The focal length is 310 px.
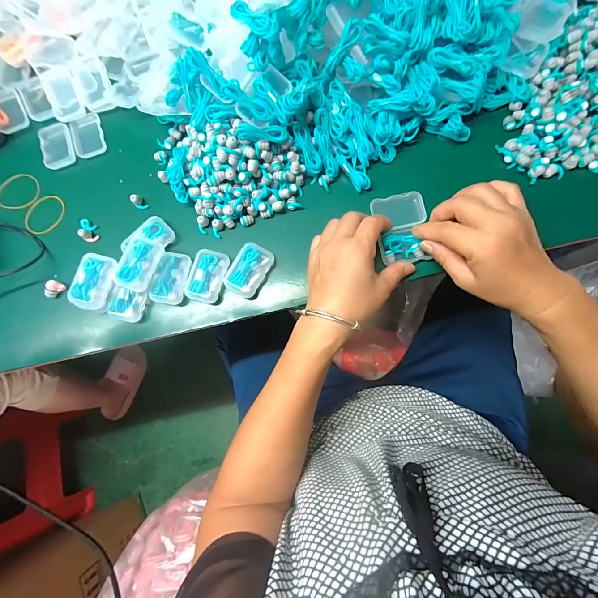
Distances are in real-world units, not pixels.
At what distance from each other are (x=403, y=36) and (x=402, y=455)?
41.6 centimetres

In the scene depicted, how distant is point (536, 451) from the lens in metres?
0.907

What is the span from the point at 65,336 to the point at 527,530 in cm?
44.7

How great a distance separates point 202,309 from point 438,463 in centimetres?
27.4

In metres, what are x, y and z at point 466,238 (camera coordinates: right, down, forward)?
(0.144, -0.052, 0.264)

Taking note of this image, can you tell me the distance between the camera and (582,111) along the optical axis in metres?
0.328

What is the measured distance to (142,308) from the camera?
1.074 feet

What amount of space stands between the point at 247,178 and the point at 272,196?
3.2 centimetres

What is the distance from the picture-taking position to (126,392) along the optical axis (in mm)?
1007

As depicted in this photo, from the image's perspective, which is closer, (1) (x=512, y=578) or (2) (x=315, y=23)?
(1) (x=512, y=578)

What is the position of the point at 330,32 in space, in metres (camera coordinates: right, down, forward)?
(0.033, -0.278, 0.320)

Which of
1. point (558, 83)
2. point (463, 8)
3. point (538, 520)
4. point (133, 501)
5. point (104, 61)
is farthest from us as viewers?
point (133, 501)

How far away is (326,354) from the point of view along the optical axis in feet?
0.885

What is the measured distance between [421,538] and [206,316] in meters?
0.260

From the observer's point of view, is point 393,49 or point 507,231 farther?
point 393,49

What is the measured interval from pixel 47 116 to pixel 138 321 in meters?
0.293

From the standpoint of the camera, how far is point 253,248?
1.076ft

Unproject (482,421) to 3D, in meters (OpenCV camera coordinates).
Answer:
(0.231, 0.155, 0.386)

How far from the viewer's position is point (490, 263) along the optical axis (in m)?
0.255

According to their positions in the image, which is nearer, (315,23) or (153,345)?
(315,23)

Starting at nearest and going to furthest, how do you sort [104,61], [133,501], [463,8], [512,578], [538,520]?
[512,578], [538,520], [463,8], [104,61], [133,501]

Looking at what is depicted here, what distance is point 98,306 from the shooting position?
31.2 cm

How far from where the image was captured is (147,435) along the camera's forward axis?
1.020 m
